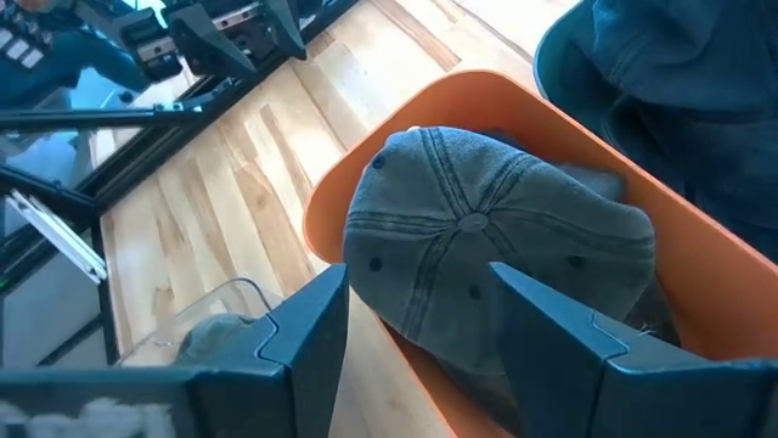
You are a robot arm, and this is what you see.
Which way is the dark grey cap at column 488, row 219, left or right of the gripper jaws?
right

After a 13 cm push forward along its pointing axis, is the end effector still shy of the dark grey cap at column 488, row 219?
no

